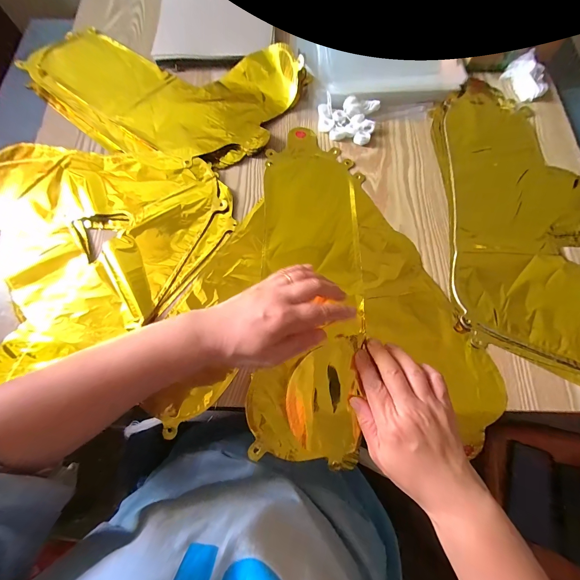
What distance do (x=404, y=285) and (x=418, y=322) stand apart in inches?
1.85

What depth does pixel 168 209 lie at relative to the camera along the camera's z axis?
371 mm

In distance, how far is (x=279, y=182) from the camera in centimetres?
38.9

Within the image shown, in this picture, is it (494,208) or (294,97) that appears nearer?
(494,208)

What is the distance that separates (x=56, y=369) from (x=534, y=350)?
470mm

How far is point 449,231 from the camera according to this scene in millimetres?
360

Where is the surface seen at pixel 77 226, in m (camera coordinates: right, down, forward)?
(-0.285, -0.085, 0.371)

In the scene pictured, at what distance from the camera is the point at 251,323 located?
0.800 ft

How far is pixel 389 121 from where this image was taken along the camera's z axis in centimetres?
42.3

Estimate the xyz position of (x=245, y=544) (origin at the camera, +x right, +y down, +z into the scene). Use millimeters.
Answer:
(-32, 180, 195)

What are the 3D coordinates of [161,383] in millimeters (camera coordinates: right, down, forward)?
(-120, 88, 259)

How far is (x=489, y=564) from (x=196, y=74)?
0.703 m

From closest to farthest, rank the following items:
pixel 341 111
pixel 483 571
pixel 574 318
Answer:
pixel 483 571
pixel 574 318
pixel 341 111

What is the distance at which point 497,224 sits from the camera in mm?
358

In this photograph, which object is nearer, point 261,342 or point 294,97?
point 261,342

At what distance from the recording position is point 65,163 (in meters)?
0.397

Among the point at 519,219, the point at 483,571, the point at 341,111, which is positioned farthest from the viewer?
the point at 341,111

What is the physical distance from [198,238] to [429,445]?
338mm

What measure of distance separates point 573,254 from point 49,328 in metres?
0.651

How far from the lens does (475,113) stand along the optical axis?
41.7 cm

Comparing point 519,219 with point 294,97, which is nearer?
point 519,219

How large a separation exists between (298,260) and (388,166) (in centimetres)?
19.7

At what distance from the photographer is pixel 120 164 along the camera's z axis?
402 millimetres
